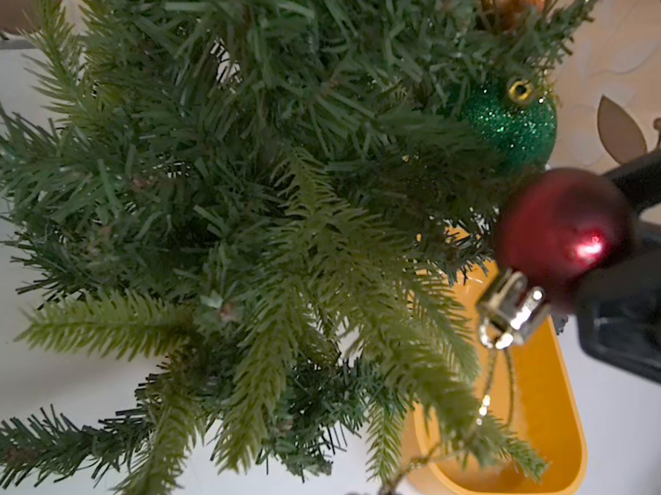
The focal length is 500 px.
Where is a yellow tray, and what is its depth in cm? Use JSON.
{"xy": [548, 418], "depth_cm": 46.3}
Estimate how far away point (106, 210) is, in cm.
17.6
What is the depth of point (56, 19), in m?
0.215
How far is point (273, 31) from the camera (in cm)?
14.1
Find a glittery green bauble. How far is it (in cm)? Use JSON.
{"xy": [518, 130], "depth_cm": 19.5}
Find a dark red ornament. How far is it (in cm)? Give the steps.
Location: (567, 219)
Opposite edges: (500, 217), (575, 288)
Apparent span = √((575 − 500)² + (288 − 217)²) = 103 px
True span ≈ 2.0 cm
Depth = focal length × true span / apparent span = 500 × 2.0 / 103 = 9.7 cm
